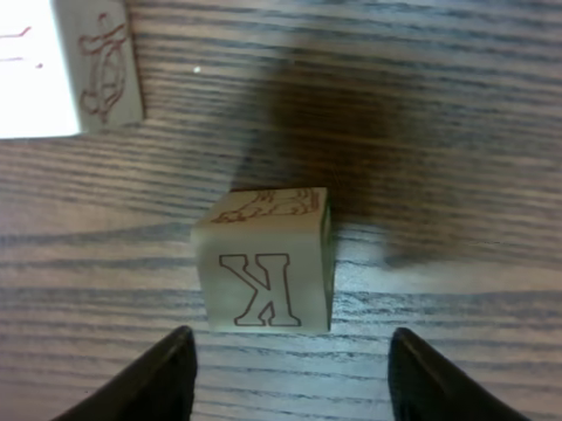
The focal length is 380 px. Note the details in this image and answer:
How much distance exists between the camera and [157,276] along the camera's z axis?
129 millimetres

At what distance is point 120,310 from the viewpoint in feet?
0.450

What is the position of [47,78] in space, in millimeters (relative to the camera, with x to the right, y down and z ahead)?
(-49, -28, 80)

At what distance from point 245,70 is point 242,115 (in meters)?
0.012

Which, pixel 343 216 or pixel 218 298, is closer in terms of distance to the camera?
pixel 218 298

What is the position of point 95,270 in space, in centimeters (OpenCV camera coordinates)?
(-6.4, 2.1, 13.3)

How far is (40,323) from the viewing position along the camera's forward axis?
146 millimetres

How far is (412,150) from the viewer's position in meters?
0.100

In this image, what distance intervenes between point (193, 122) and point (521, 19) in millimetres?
86

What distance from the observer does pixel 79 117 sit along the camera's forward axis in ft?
0.273

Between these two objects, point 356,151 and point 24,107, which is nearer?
point 24,107

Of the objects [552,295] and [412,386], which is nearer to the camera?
[412,386]

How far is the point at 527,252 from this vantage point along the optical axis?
0.104m

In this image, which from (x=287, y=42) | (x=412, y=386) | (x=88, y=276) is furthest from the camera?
(x=88, y=276)

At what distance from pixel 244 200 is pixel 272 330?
0.035m

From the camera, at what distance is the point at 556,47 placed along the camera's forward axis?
86 millimetres

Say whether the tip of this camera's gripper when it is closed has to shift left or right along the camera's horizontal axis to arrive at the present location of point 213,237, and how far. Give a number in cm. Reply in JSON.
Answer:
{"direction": "left", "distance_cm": 1.7}

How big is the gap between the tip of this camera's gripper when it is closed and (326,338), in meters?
0.034

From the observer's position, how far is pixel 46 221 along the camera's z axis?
0.130m

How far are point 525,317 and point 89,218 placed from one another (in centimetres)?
13.9

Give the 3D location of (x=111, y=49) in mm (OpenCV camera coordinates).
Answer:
(-42, -40, 95)

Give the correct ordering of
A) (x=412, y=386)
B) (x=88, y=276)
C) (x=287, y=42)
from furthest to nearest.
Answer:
1. (x=88, y=276)
2. (x=287, y=42)
3. (x=412, y=386)

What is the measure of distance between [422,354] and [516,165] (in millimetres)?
57

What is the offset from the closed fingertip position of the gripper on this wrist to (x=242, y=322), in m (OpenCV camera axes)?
(-0.011, -0.008, -0.004)

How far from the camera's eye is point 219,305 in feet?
0.297

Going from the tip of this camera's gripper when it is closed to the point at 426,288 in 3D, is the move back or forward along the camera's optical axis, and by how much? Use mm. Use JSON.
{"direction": "forward", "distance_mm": 18}
